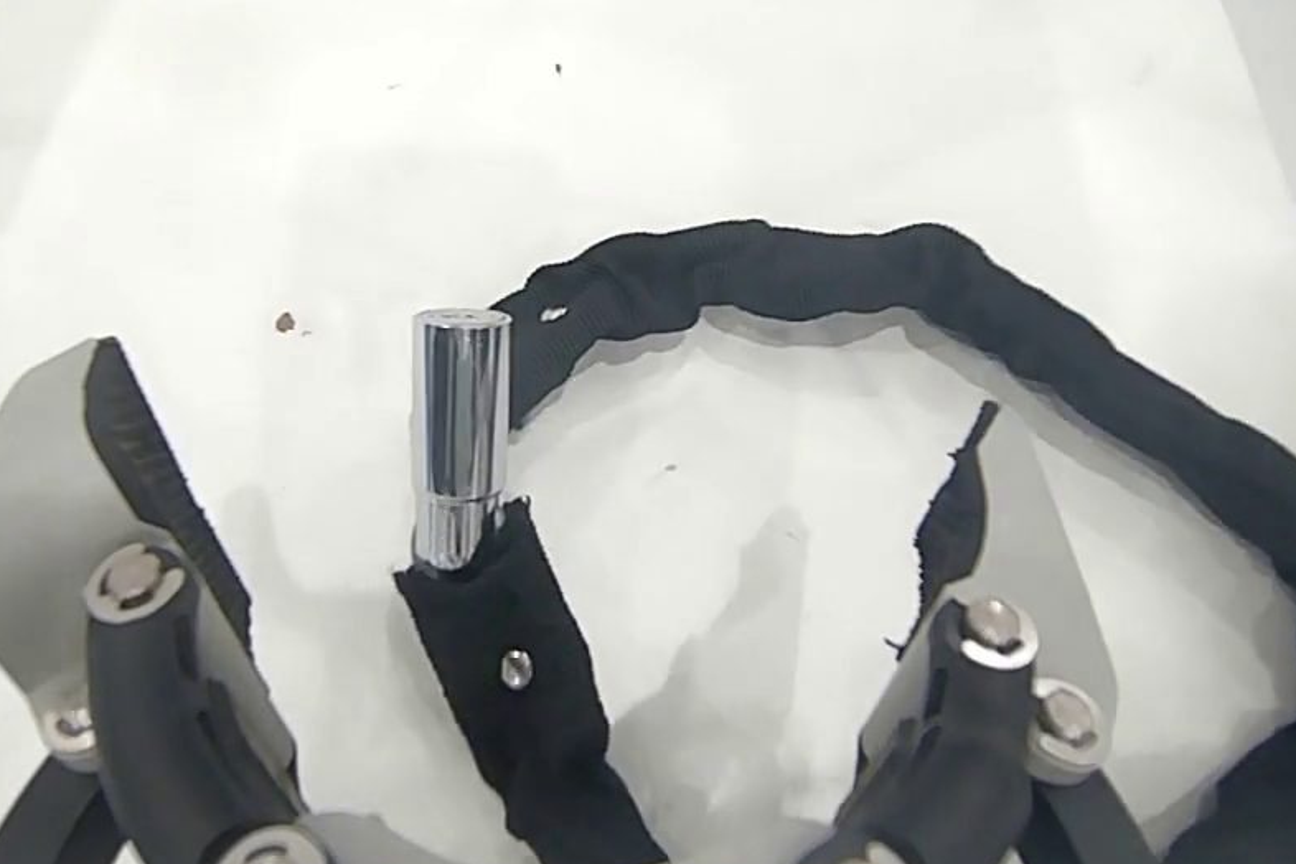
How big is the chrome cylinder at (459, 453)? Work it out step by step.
Real size ≈ 5.1 cm
Endpoints: (458, 568), (462, 309)
Size in the image = √((462 − 458)² + (568 − 309)²) = 259 px
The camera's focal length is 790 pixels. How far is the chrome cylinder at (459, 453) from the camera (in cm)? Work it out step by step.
Depth = focal length × real size / size in the image = 790 × 5.1 / 259 = 15.6 cm
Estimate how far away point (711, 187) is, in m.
0.21
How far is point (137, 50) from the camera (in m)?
0.21
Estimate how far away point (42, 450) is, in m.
0.08
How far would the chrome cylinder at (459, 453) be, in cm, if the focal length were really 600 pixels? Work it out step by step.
Depth = focal length × real size / size in the image = 600 × 5.1 / 259 = 11.8 cm
